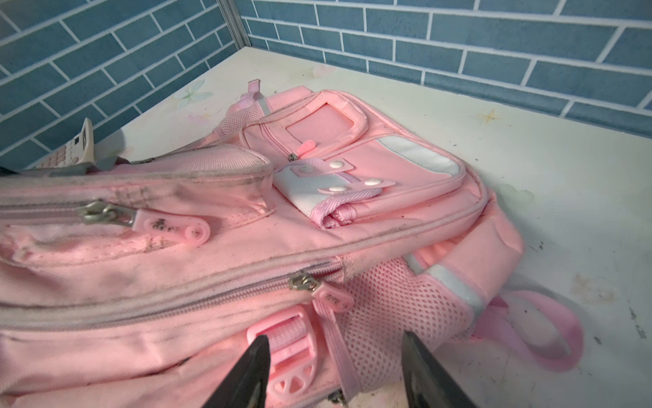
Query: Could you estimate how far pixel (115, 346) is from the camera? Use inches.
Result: ~4.8 in
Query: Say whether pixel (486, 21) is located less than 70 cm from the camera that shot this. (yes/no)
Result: Yes
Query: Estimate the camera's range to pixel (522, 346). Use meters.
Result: ~0.187 m
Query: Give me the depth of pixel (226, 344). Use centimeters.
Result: ~13.7 cm
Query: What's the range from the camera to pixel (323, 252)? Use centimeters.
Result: ~14.9 cm
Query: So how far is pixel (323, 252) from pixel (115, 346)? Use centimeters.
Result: ~12.2 cm
